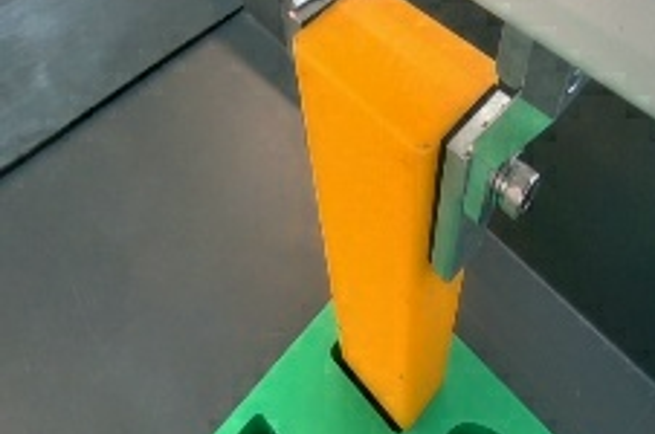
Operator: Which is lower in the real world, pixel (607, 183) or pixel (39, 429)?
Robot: pixel (39, 429)
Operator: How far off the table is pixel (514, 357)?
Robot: around 0.0 centimetres
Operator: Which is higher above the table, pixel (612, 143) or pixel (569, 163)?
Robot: pixel (612, 143)
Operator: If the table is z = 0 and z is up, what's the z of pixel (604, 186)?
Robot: around 6.7 centimetres
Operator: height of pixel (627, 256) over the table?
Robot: around 4.6 centimetres
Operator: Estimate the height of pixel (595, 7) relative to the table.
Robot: around 23.2 centimetres
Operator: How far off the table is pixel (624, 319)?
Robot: around 1.7 centimetres
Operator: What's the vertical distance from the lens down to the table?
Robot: around 27.2 centimetres
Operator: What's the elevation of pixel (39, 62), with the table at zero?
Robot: around 3.1 centimetres
